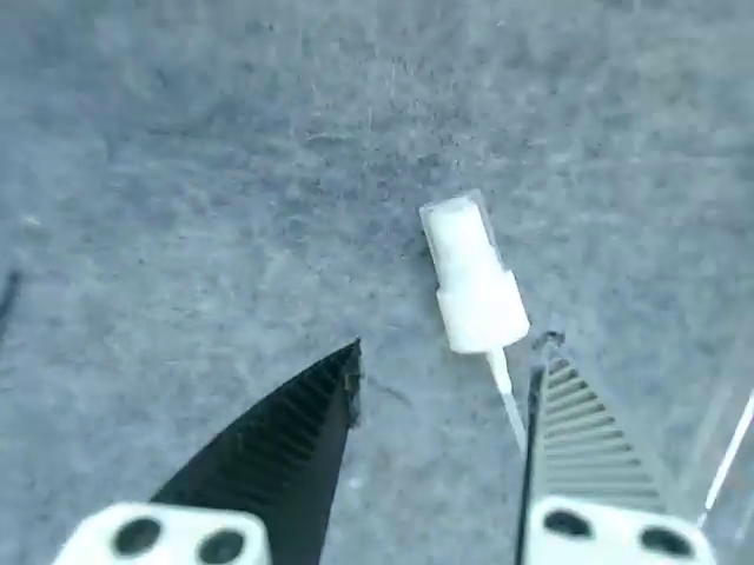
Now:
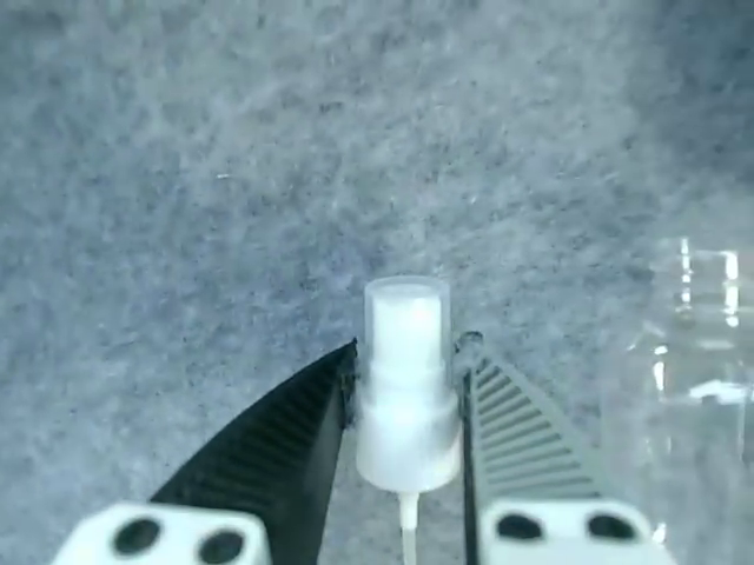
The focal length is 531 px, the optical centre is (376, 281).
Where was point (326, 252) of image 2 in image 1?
[559, 126]
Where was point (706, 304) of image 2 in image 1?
out of view
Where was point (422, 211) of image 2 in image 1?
[658, 123]
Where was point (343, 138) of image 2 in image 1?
[625, 32]
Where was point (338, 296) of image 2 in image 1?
[548, 169]
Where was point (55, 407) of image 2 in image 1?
[230, 175]
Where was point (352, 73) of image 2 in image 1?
out of view
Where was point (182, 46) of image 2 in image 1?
out of view
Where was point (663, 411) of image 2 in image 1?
out of view
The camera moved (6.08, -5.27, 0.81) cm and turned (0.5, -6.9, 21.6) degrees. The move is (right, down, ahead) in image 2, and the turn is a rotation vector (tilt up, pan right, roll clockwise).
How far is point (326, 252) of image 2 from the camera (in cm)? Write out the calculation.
Same point in image 1: (559, 126)
Lens distortion: small
Without the rotation = (559, 126) rotated by (-0.5, 6.9, -21.6) degrees = (558, 54)
Shift in x = 558 - 326 = 232 px
Pixels from centre = 558 - 376 = 182 px
Depth = (focal length · move right - pixels from centre · move ahead) / shift = (531 · 6.08 - 182 · 0.81) / 232 = (3228.48 - 147.42) / 232 = 3081.06 / 232 = 13.3 cm
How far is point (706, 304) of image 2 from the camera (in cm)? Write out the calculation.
Same point in image 1: out of view, so can't triangulate
Estimated depth ≈ 12.6 cm
